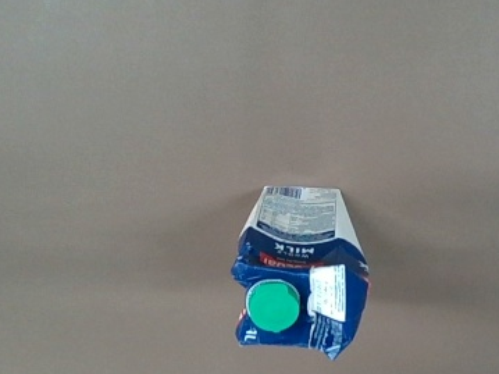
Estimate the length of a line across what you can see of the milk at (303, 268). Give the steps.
Actual size ≈ 8.4 cm
Opposite edges: (237, 258), (367, 279)
Apparent size = √((367 − 237)² + (279 − 258)²) = 132 px
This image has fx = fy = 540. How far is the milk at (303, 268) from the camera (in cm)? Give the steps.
Depth = focal length × actual size ÷ apparent size = 540 × 8.4 ÷ 132 = 34.4 cm
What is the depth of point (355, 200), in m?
0.503
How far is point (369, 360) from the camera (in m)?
0.564
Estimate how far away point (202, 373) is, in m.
0.569
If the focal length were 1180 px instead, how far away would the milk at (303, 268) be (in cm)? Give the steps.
Depth = focal length × actual size ÷ apparent size = 1180 × 8.4 ÷ 132 = 75.1 cm
